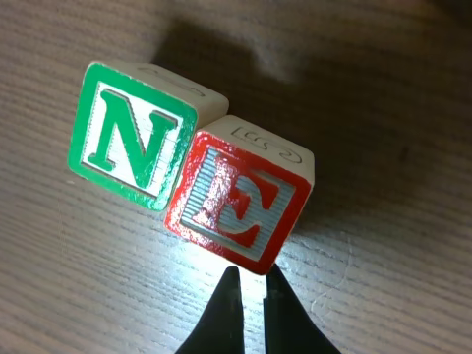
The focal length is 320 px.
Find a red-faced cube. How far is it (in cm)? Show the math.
Pixel: (247, 180)
Edges: (184, 165), (296, 218)
Size in the image = sqrt((296 - 184)^2 + (218 - 165)^2) = 124 px
True size: about 2.9 cm
Depth = focal length * true size / size in the image = 320 * 2.9 / 124 = 7.5 cm
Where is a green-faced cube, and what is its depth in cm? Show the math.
Pixel: (144, 107)
Edges: (78, 101), (186, 152)
Size in the image = sqrt((186 - 78)^2 + (152 - 101)^2) = 119 px
True size: about 2.9 cm
Depth = focal length * true size / size in the image = 320 * 2.9 / 119 = 7.8 cm
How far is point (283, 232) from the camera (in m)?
0.076
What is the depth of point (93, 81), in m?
0.075
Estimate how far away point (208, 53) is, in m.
0.097
